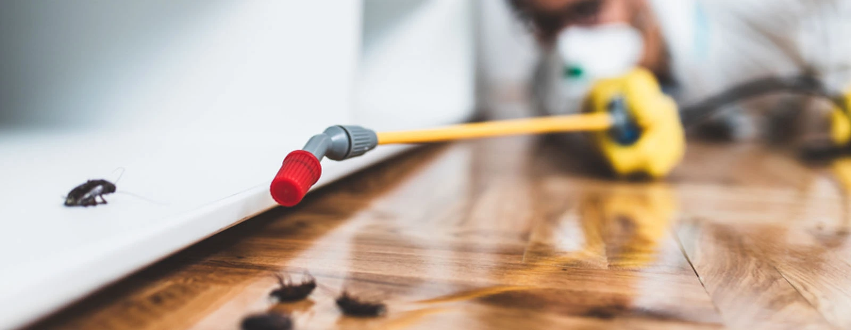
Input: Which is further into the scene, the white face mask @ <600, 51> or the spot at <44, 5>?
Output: white face mask @ <600, 51>
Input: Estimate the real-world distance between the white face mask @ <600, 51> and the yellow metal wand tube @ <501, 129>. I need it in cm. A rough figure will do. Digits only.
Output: 38
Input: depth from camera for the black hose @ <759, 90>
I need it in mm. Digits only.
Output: 1004
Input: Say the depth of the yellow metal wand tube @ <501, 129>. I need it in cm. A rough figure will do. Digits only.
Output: 69
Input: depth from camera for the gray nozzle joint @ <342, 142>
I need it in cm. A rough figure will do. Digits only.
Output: 49
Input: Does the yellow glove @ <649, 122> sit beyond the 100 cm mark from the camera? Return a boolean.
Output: false
